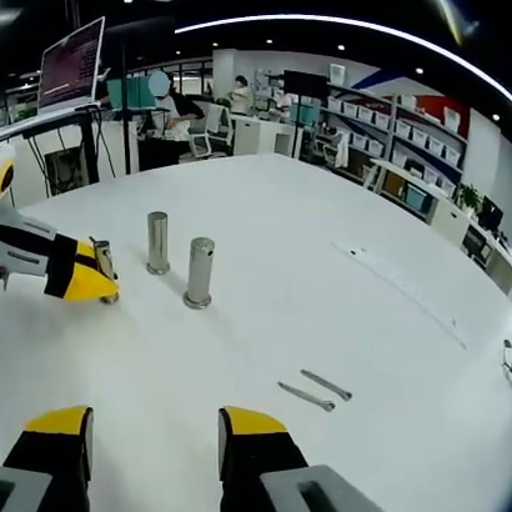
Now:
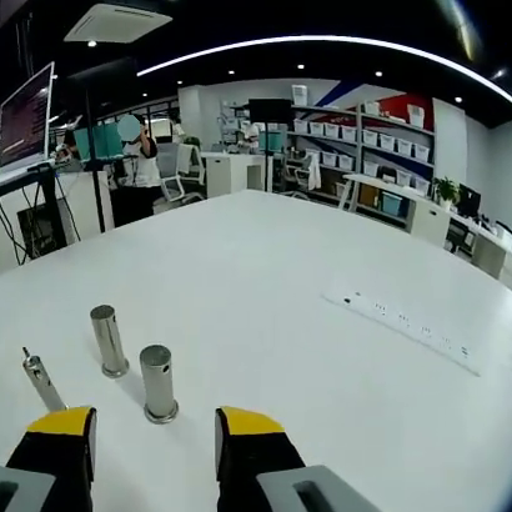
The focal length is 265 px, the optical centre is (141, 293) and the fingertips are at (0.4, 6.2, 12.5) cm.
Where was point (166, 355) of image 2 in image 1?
[210, 243]
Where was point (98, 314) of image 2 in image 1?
[153, 216]
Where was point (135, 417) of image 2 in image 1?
[174, 304]
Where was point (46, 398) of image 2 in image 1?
[108, 276]
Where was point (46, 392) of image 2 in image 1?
[108, 270]
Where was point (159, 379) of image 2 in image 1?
[203, 263]
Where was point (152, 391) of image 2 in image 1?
[195, 276]
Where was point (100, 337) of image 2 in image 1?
[152, 237]
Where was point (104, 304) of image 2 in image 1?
[157, 211]
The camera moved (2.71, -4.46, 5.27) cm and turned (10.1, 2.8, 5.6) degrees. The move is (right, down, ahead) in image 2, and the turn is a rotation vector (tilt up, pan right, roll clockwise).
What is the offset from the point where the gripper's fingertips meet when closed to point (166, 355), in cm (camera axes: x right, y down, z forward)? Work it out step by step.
Match in image 1: (210, 243)
Lens distortion: small
Without the rotation = (210, 243) rotated by (-10.1, -2.8, -5.6) degrees = (192, 285)
Shift in y = 285 - 355 = -70 px
Pixels from centre = 285 - 293 = -8 px
Depth = (focal length * move down - pixels from centre * move ahead) / shift = (265 * (-4.46) - (-8) * 5.27) / (-70) = (-1181.9 - (-42.16)) / (-70) = -1139.74 / (-70) = 16.3 cm
Right of the camera = (x - centre x) * depth / focal length = (166 - 141) * 16.3 / 265 = 1.5 cm
Down from the camera = (y - centre y) * depth / focal length = (355 - 293) * 16.3 / 265 = 3.8 cm
From the fingertips = (right, down, depth) - fingertips = (1.5, 3.8, 16.3) - (0.4, 6.2, 12.5) = (1.1, -2.4, 3.8) cm
Would the fingertips close on that exact spot? no
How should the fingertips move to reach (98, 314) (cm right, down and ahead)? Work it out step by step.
Match in image 1: (153, 216)
Lens distortion: small
Without the rotation = (153, 216) rotated by (-10.1, -2.8, -5.6) degrees = (135, 264)
Shift in y = 264 - 314 = -50 px
Pixels from centre = 264 - 293 = -29 px
Depth = (focal length * move down - pixels from centre * move ahead) / shift = (265 * (-4.46) - (-29) * 5.27) / (-50) = (-1181.9 - (-152.83)) / (-50) = -1029.07 / (-50) = 20.6 cm
Right of the camera = (x - centre x) * depth / focal length = (98 - 141) * 20.6 / 265 = -3.3 cm
Down from the camera = (y - centre y) * depth / focal length = (314 - 293) * 20.6 / 265 = 1.6 cm
From the fingertips = (right, down, depth) - fingertips = (-3.3, 1.6, 20.6) - (0.4, 6.2, 12.5) = (-3.7, -4.6, 8.1) cm
Would the fingertips close on that exact spot? no
